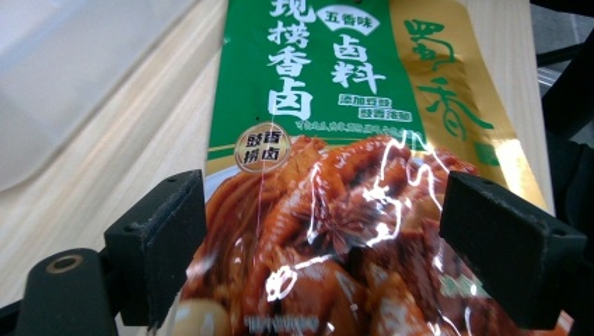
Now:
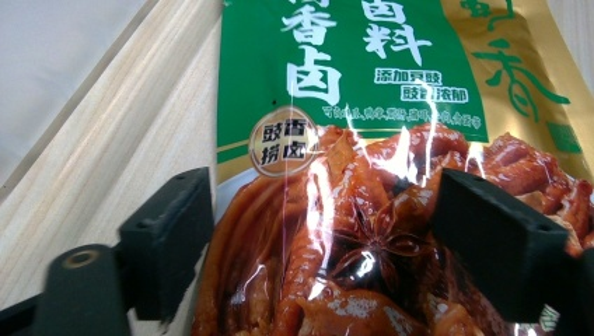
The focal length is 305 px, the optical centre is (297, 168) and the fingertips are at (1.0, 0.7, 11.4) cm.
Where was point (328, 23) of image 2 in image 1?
[304, 61]
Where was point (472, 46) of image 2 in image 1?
[418, 82]
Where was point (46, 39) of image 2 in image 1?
[80, 57]
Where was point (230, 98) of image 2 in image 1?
[224, 111]
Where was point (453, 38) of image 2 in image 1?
[403, 75]
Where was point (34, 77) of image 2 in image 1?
[71, 86]
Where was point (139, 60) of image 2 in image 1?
[152, 78]
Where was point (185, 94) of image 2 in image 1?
[188, 106]
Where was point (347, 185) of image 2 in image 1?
[311, 180]
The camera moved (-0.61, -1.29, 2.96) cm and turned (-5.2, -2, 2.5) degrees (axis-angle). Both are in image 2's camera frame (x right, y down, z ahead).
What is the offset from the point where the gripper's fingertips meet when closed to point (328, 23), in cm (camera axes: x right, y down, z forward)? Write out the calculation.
Match in image 1: (304, 61)
Lens distortion: small
With the camera's turn undone = (304, 61) rotated by (5.2, 2, -2.5) degrees = (310, 28)
Disparity in x = 310 - 328 = -18 px
Pixels from centre = 310 - 297 = 13 px
Depth = (focal length * move right - pixels from centre * move ahead) / disparity = (305 * (-0.61) - 13 * 2.96) / (-18) = (-186.05 - 38.48) / (-18) = -224.53 / (-18) = 12.5 cm
Right of the camera = (x - centre x) * depth / focal length = (328 - 297) * 12.5 / 305 = 1.3 cm
Down from the camera = (y - centre y) * depth / focal length = (23 - 168) * 12.5 / 305 = -5.9 cm
Offset = (right, down, depth) - fingertips = (1.3, -5.9, 12.5) - (1.0, 0.7, 11.4) = (0.3, -6.6, 1.1) cm
Between the fingers? no
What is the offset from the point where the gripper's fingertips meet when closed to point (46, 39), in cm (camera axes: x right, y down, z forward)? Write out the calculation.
Match in image 1: (80, 57)
Lens distortion: small
With the camera's turn undone = (80, 57) rotated by (5.2, 2, -2.5) degrees = (83, 37)
Disparity in x = 83 - 46 = 37 px
Pixels from centre = 83 - 297 = -214 px
Depth = (focal length * move right - pixels from centre * move ahead) / disparity = (305 * (-0.61) - (-214) * 2.96) / 37 = (-186.05 - (-633.44)) / 37 = 447.39 / 37 = 12.1 cm
Right of the camera = (x - centre x) * depth / focal length = (46 - 297) * 12.1 / 305 = -10.0 cm
Down from the camera = (y - centre y) * depth / focal length = (39 - 168) * 12.1 / 305 = -5.1 cm
Offset = (right, down, depth) - fingertips = (-10.0, -5.1, 12.1) - (1.0, 0.7, 11.4) = (-11.0, -5.8, 0.7) cm
Between the fingers? no
